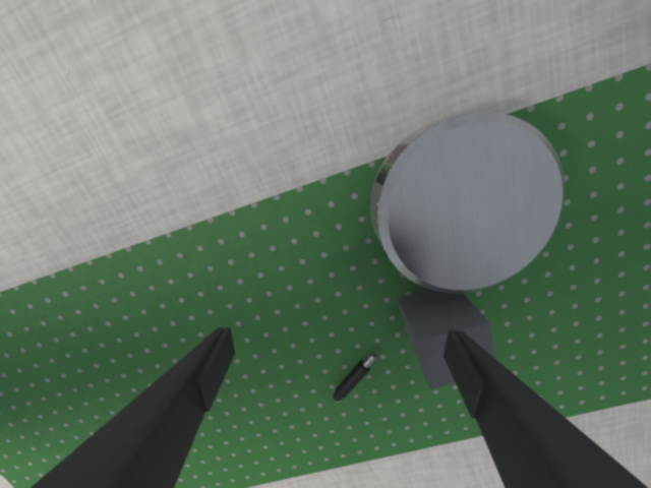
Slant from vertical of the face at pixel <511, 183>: 90 deg
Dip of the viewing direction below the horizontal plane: 71 deg
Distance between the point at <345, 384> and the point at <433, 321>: 0.085 m
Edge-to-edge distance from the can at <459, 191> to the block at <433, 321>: 0.010 m
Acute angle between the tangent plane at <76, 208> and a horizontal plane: 0 deg
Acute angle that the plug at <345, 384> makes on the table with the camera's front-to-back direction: 31 deg
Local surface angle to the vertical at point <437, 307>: 0 deg
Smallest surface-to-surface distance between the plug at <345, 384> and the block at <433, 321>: 0.024 m
